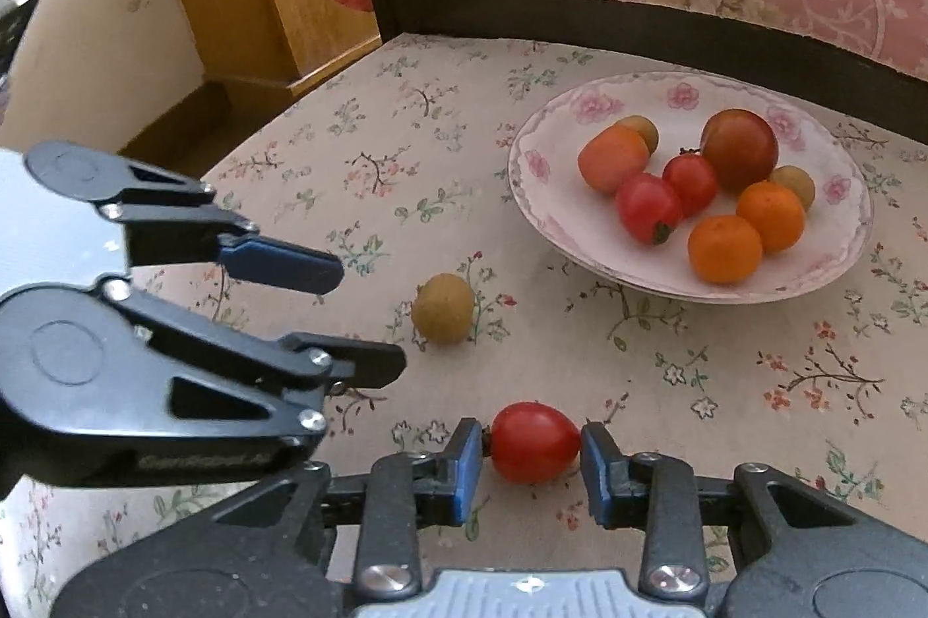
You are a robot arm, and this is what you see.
<question>How wide does the hand have to open to take the tan round fruit at x=442, y=311?</question>
<answer>26 mm</answer>
<question>Roughly how far is the red cherry tomato at x=533, y=439 from the tan round fruit at x=442, y=311 in the actual scene?</question>
<answer>79 mm</answer>
